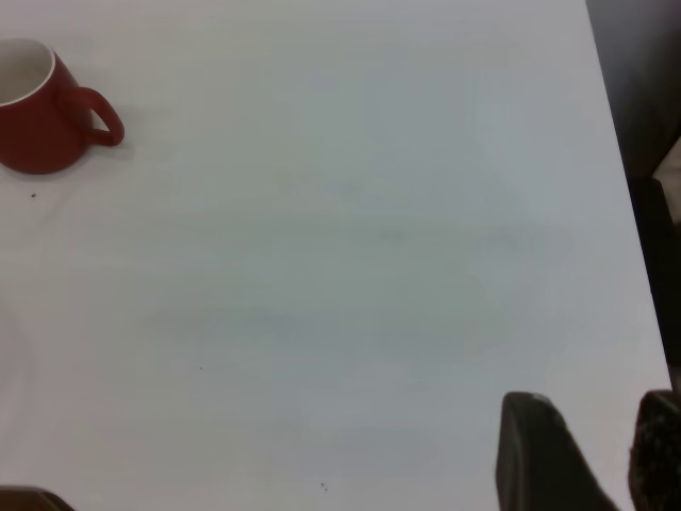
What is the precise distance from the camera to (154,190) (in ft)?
1.88

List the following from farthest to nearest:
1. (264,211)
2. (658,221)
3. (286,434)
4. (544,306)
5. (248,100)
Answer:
(658,221) → (248,100) → (264,211) → (544,306) → (286,434)

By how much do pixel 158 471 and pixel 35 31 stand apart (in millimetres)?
478

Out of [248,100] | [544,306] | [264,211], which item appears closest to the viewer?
[544,306]

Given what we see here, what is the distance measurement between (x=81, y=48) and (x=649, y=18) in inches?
29.57

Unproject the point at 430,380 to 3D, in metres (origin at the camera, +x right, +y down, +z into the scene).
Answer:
(0.071, 0.089, 0.482)

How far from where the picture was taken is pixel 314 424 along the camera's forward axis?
1.535 ft

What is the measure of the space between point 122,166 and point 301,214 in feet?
0.56

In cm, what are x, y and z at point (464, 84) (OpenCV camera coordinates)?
(12.4, -16.9, 62.3)

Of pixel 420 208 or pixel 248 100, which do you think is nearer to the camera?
pixel 420 208

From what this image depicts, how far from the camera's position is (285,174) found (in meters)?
0.58

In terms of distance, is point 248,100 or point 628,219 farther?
point 248,100

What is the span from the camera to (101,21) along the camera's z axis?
0.68m

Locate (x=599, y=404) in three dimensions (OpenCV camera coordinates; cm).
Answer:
(19.1, 10.3, 47.0)

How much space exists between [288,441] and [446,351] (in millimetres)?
135

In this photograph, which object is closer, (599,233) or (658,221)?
(599,233)

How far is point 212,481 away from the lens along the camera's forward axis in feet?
1.48

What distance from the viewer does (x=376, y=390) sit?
0.48 m

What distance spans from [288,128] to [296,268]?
0.15 m

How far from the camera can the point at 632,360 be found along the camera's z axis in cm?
48.6

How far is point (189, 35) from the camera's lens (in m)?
0.67

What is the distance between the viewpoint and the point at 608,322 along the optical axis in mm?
501

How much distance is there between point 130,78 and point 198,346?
0.973 feet
